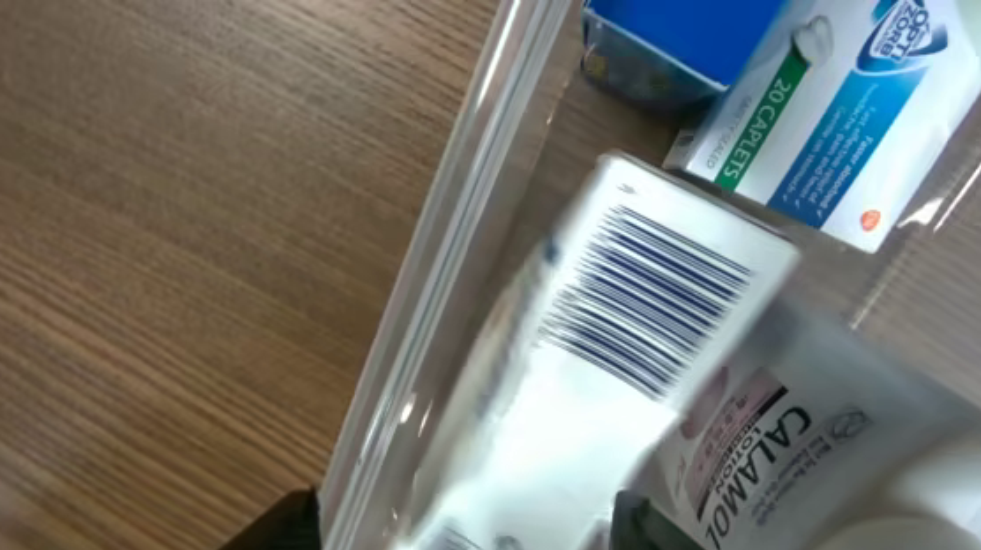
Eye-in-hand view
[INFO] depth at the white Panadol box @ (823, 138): 13 cm.
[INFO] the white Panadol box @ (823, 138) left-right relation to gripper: Right.
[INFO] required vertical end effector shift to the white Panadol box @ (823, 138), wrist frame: Up by 5 cm.
